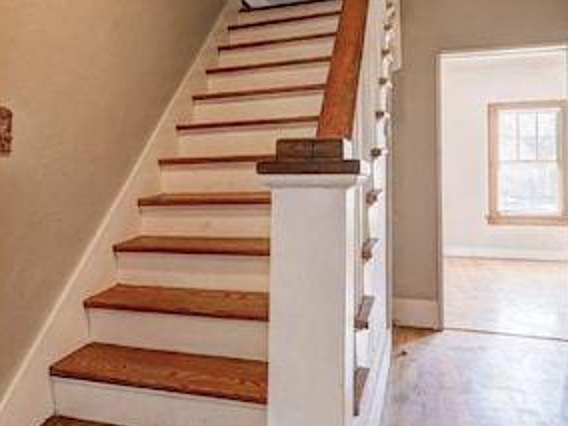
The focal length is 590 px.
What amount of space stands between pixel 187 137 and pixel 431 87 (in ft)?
7.20

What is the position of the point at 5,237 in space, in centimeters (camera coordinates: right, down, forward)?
(-82, 7, 162)

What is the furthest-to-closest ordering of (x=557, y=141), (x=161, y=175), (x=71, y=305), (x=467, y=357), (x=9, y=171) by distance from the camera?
(x=557, y=141), (x=467, y=357), (x=161, y=175), (x=71, y=305), (x=9, y=171)

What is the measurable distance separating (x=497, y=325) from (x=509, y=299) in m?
1.13

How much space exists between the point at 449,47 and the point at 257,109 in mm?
2008

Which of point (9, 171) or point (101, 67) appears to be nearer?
point (9, 171)

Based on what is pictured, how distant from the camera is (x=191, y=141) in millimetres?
2861

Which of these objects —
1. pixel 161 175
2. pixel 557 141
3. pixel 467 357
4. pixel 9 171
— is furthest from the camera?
pixel 557 141

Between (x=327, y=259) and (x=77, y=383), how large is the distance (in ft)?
3.58

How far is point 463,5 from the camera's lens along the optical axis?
4.34 m

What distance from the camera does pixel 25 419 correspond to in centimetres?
170

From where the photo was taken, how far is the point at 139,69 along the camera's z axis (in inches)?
98.9

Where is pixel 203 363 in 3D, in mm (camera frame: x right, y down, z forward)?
(-270, 480, 1906)

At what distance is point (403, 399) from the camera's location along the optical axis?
10.2 ft

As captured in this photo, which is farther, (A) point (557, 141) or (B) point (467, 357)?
(A) point (557, 141)

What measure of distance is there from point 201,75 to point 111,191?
3.78 ft

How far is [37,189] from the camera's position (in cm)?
177

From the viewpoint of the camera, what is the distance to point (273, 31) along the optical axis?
11.6 feet

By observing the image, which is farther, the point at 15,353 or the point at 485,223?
the point at 485,223

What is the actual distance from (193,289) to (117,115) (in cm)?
77

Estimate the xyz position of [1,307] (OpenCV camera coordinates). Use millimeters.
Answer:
(-818, 274, 1604)

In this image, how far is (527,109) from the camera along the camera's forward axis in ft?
27.8

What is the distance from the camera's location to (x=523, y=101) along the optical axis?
8488mm
